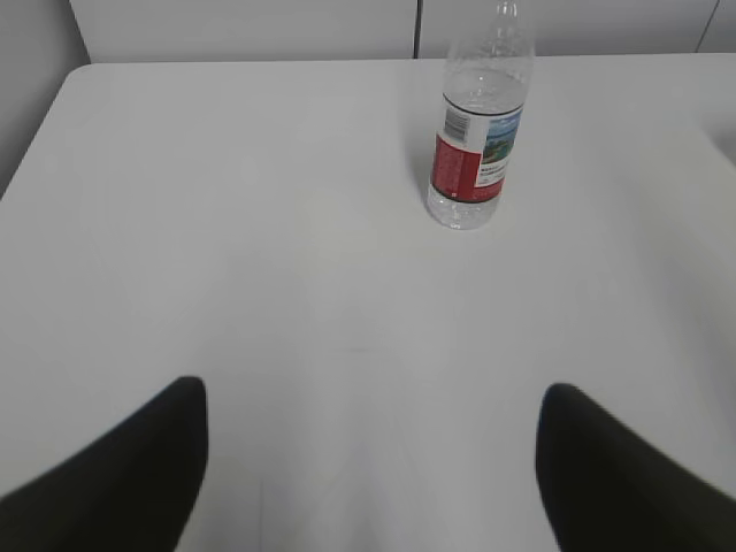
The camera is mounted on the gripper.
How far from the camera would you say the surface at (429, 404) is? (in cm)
38.9 cm.

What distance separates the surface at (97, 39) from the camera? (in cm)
69.5 cm.

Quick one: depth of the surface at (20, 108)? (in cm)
61.5 cm.

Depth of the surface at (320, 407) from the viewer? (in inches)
15.2 in.

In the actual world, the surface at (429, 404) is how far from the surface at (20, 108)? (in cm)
54.4 cm.

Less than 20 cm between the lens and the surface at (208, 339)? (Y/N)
N.

